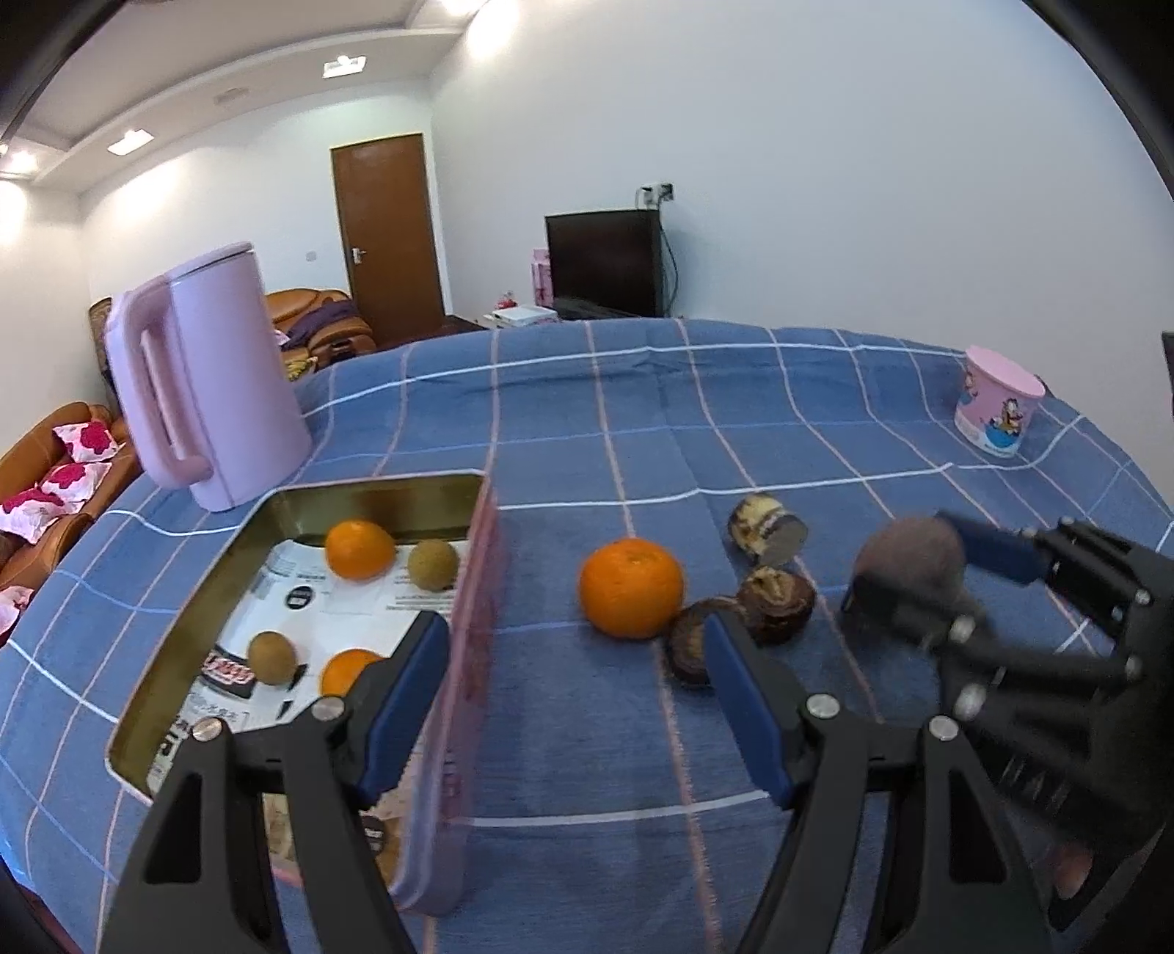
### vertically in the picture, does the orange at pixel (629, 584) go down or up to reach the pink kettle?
up

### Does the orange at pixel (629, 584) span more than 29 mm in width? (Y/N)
Y

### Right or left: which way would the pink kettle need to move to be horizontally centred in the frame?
right

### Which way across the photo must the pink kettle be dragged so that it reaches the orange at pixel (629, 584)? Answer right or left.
right

